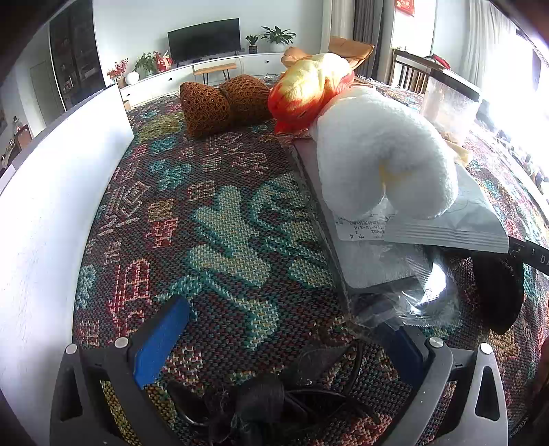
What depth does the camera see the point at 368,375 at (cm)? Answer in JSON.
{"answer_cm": 8.5}

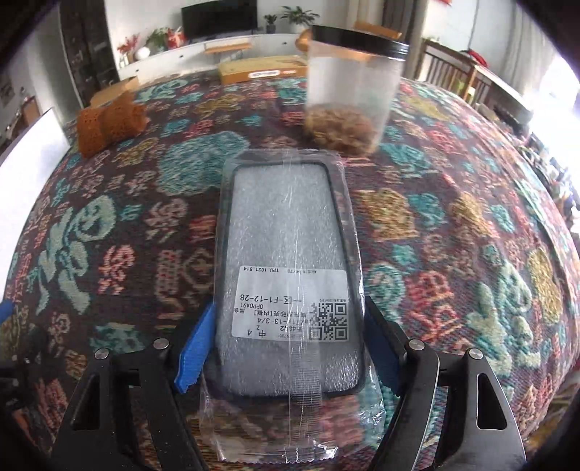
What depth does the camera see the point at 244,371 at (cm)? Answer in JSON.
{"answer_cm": 8.2}

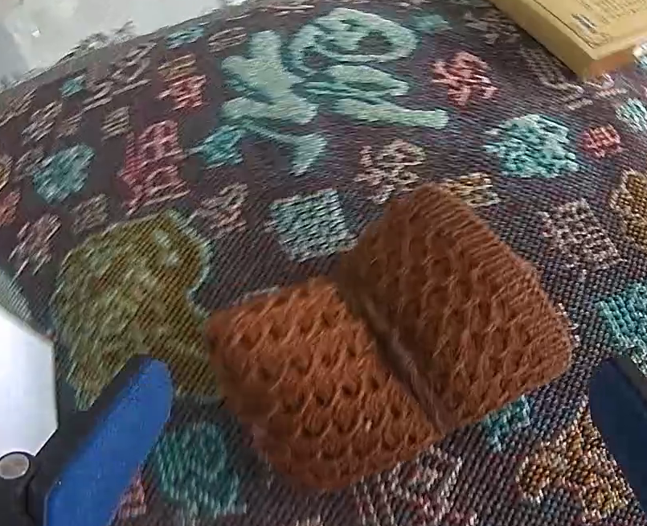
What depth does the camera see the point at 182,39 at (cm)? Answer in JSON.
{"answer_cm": 31.3}

